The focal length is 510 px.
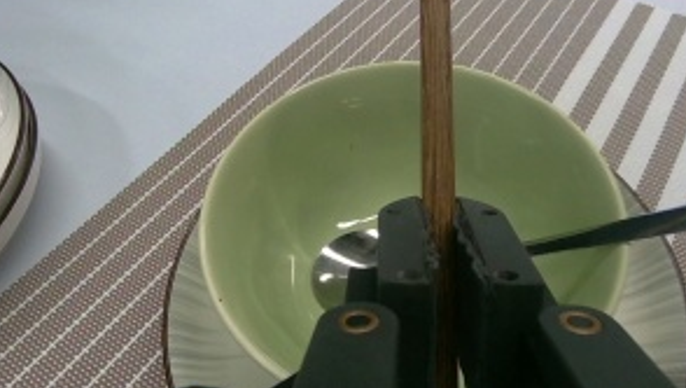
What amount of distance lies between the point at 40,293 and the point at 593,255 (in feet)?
0.71

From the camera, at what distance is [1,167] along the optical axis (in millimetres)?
247

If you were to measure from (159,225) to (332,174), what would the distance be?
0.302 ft

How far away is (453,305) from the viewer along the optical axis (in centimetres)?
8.2

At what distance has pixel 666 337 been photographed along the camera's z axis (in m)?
0.16

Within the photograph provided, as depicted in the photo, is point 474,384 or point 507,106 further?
point 507,106

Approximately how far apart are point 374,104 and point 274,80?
0.12 meters

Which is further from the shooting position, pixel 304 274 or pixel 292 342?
pixel 304 274

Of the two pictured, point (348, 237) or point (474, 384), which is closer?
point (474, 384)

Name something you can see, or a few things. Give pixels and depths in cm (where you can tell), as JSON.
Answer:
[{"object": "pale green ceramic bowl", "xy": [285, 183], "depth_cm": 18.6}, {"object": "thin brown wooden chopstick", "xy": [435, 73]}]

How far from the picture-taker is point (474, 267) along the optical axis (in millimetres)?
73

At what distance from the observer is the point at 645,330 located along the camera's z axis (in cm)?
16.8

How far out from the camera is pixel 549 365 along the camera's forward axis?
0.196 feet

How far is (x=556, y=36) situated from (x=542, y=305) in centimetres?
27.5

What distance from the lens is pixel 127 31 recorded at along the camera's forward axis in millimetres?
333

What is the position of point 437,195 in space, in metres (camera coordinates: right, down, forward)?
(0.016, 0.000, 0.085)

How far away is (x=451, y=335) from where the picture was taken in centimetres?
8.1

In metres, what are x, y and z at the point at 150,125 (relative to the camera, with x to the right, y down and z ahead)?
(-0.101, -0.036, 0.280)
